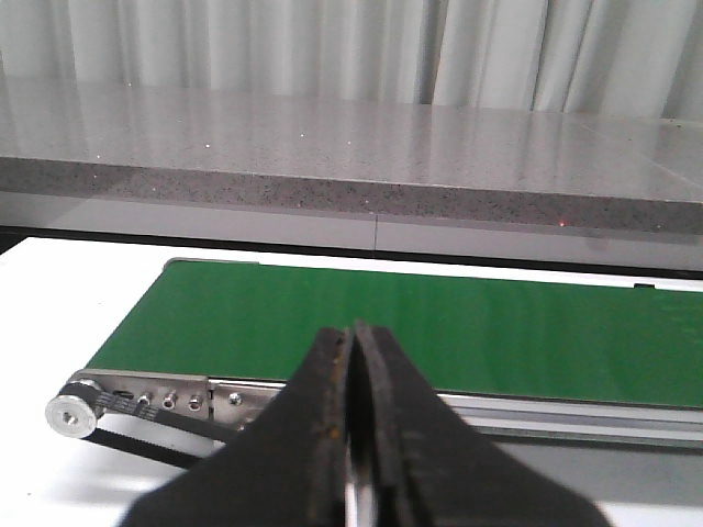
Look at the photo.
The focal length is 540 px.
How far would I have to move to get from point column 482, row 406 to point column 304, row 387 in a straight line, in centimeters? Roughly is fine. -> ~25 cm.
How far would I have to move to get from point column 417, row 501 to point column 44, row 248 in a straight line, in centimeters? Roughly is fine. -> ~67 cm.
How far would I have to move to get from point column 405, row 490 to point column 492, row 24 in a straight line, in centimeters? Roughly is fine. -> ~123 cm.
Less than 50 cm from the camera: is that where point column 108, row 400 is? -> Yes.
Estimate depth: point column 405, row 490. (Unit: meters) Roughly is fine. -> ~0.06 m.
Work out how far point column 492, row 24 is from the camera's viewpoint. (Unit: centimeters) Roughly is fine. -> ~116 cm.
